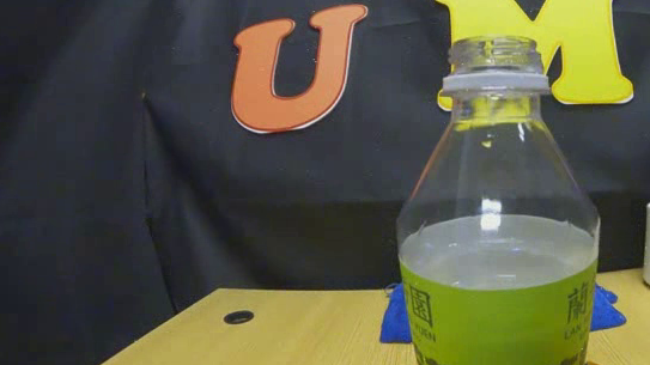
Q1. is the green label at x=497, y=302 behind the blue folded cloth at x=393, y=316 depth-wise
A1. nope

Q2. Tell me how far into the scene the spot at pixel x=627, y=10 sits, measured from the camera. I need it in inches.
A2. 18.1 inches

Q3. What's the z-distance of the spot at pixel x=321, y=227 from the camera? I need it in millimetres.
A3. 679 millimetres

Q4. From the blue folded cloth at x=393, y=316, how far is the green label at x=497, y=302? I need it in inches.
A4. 18.3 inches

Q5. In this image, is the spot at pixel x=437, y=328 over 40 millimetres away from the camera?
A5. yep

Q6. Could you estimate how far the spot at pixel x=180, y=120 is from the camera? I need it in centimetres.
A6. 79.6 centimetres

